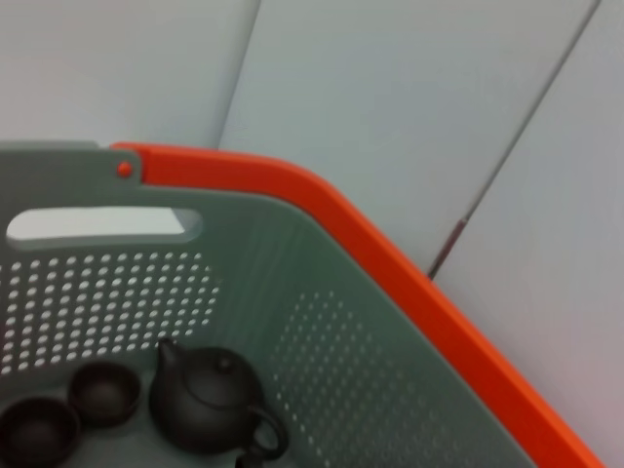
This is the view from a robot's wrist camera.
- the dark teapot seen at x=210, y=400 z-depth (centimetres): 41
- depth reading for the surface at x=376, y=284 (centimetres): 36
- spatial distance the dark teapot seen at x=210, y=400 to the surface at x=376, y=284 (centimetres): 14
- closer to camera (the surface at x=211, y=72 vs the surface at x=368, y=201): surface at x=368, y=201
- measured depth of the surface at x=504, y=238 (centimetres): 39
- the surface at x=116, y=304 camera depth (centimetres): 40
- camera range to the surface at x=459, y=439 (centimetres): 32
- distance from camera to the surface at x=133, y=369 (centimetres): 44
